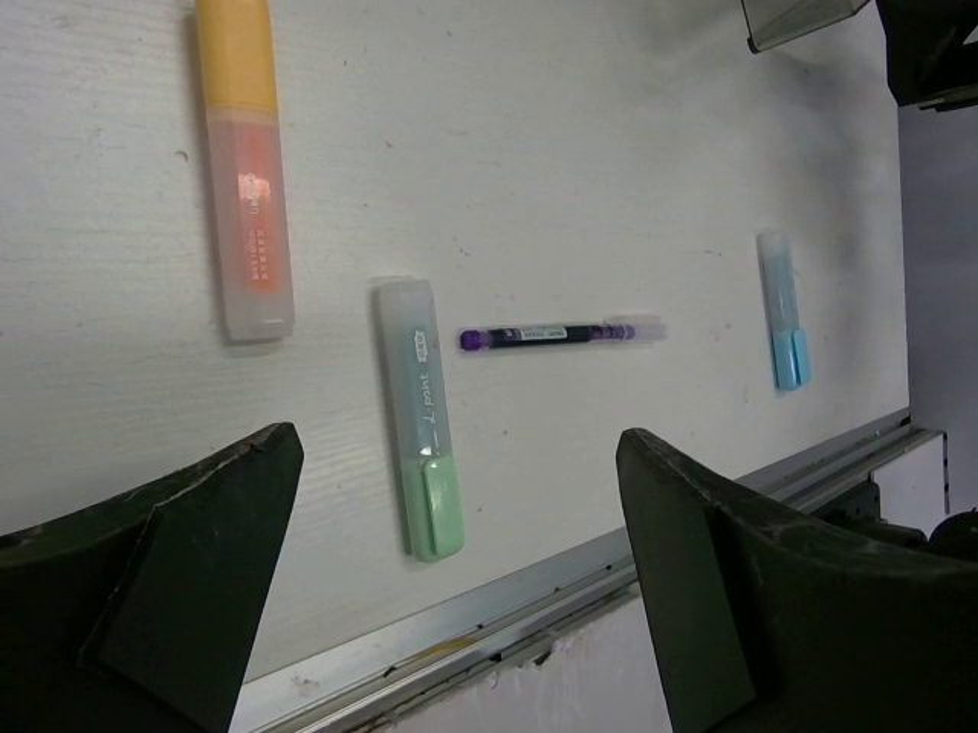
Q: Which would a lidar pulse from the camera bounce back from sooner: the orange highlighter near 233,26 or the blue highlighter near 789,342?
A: the orange highlighter
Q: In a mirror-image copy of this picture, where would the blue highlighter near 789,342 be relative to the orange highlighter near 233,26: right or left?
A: left
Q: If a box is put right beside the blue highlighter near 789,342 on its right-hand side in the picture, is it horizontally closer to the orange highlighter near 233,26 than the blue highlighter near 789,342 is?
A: no
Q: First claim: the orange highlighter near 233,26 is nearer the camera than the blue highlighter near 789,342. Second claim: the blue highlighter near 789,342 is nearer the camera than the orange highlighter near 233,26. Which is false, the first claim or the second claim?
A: the second claim
